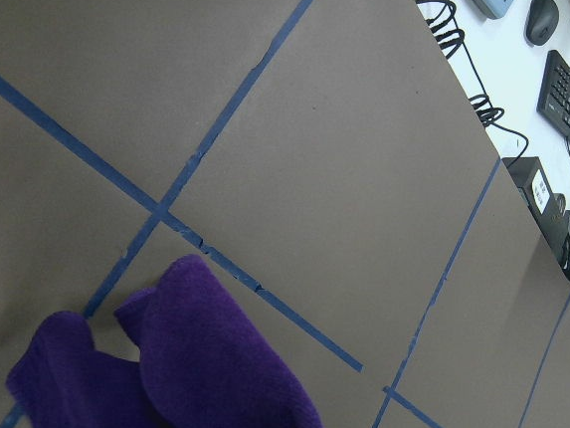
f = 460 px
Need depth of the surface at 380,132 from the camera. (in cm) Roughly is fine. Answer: 55 cm
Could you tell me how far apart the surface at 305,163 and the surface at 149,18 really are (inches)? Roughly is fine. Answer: 8 in
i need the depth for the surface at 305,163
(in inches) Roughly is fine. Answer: 19 in
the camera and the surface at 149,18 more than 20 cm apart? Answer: yes
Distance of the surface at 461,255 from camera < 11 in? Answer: no
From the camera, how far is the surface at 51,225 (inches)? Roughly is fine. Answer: 13 in
